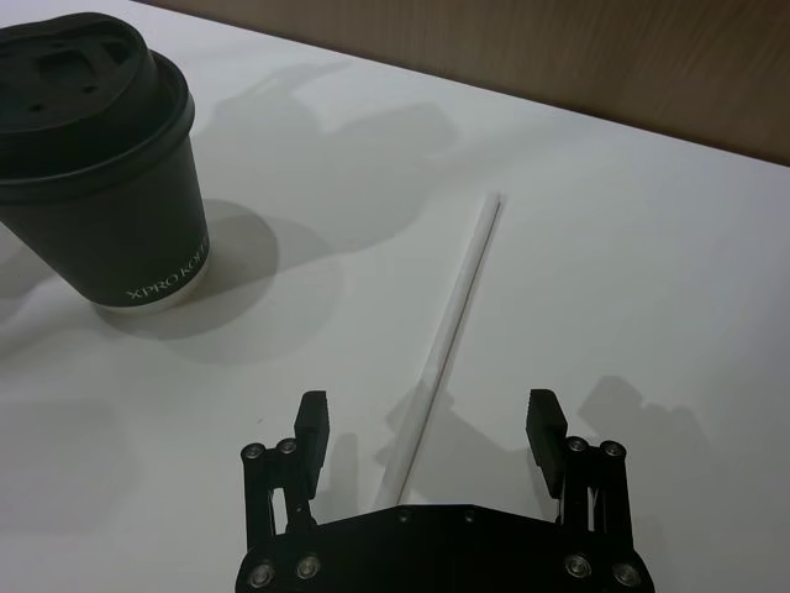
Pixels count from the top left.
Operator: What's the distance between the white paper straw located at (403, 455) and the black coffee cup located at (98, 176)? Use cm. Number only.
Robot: 15.3
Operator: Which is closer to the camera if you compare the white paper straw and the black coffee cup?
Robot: black coffee cup
